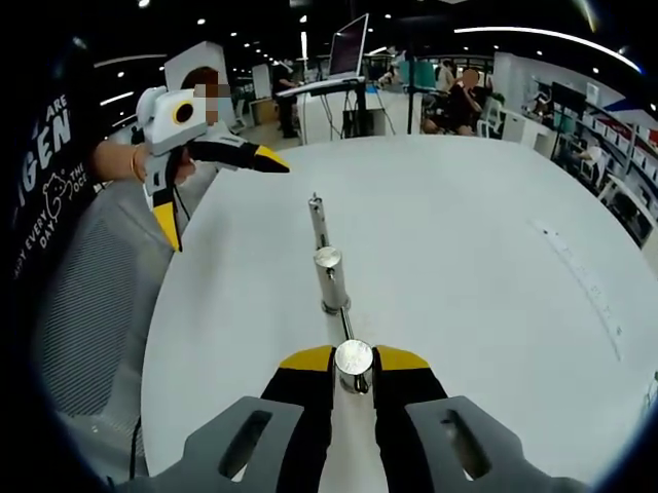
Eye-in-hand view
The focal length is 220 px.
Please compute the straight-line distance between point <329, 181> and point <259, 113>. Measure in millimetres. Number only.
4686
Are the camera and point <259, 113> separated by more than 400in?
nope
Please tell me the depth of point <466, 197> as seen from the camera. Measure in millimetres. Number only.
312
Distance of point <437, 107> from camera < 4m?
yep
